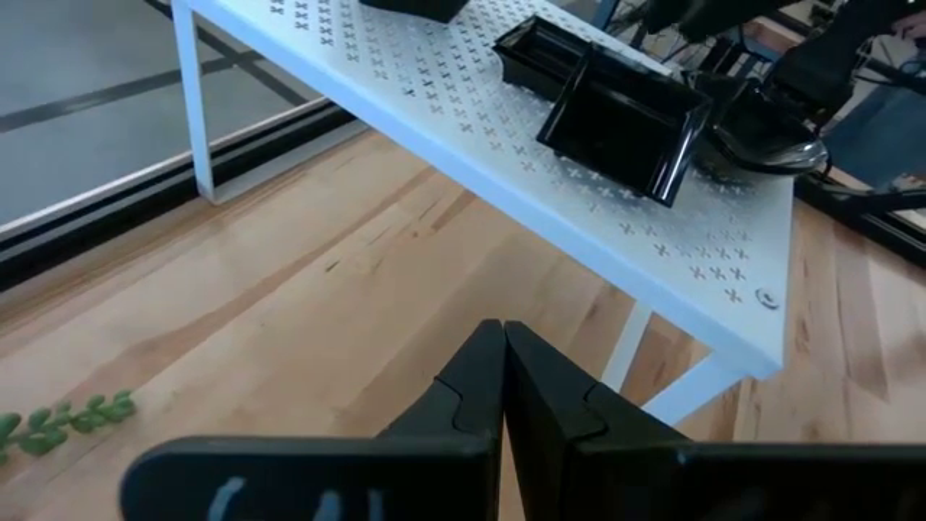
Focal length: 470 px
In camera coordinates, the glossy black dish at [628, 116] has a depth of 21.3 cm.
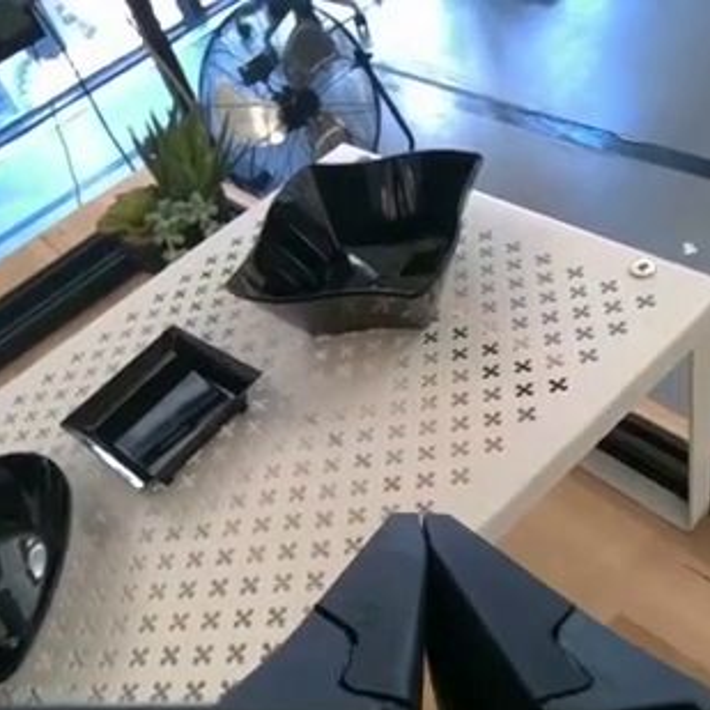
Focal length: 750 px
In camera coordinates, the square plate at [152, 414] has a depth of 29.9 cm.
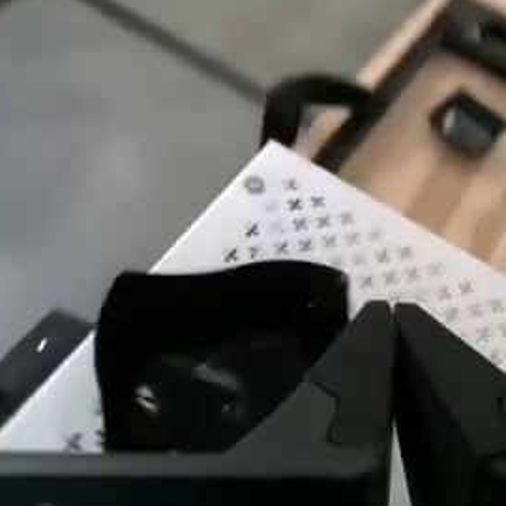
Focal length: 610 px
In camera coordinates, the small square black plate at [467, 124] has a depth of 52.9 cm.
